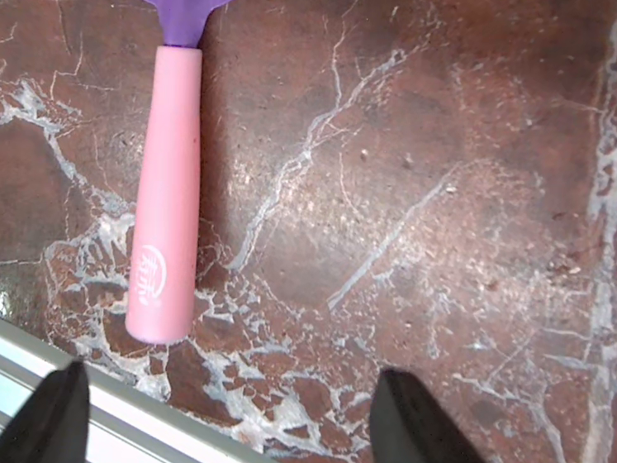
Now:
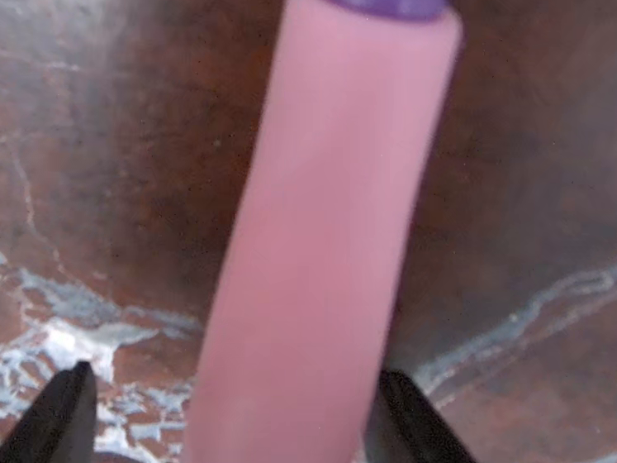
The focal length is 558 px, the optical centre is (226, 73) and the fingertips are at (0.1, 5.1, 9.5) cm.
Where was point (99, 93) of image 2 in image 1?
[119, 97]
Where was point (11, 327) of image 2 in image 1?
[86, 222]
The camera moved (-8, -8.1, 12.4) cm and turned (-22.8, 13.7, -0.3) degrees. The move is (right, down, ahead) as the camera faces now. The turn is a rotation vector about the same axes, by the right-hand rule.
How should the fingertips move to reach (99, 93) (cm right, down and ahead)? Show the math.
Match in image 1: (119, 97)
Lens distortion: small
Without the rotation = (119, 97) rotated by (22.8, -13.7, 0.3) degrees = (-43, -144)
Parallax in y = -144 - 93 = -237 px
Pixels from centre = -144 - 73 = -217 px
Depth = (focal length * move down - pixels from centre * move ahead) / parallax = (558 * (-8.1) - (-217) * 12.4) / (-237) = (-4519.8 - (-2690.8)) / (-237) = -1829 / (-237) = 7.7 cm
Right of the camera = (x - centre x) * depth / focal length = (99 - 226) * 7.7 / 558 = -1.8 cm
Down from the camera = (y - centre y) * depth / focal length = (93 - 73) * 7.7 / 558 = 0.3 cm
From the fingertips = (right, down, depth) - fingertips = (-1.8, 0.3, 7.7) - (0.1, 5.1, 9.5) = (-1.9, -4.8, -1.8) cm
Between the fingers? no
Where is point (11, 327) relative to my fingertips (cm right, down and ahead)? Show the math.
Match in image 1: (86, 222)
Lens distortion: small
Without the rotation = (86, 222) rotated by (22.8, -13.7, 0.3) degrees = (-64, -3)
Parallax in y = -3 - 327 = -330 px
Pixels from centre = -3 - 73 = -76 px
Depth = (focal length * move down - pixels from centre * move ahead) / parallax = (558 * (-8.1) - (-76) * 12.4) / (-330) = (-4519.8 - (-942.4)) / (-330) = -3577.4 / (-330) = 10.8 cm
Right of the camera ~ -4.2 cm
Down from the camera ~ 4.6 cm
From the fingertips = (right, down, depth) - fingertips = (-4.2, 4.6, 10.8) - (0.1, 5.1, 9.5) = (-4.3, -0.5, 1.3) cm
Between the fingers? maybe
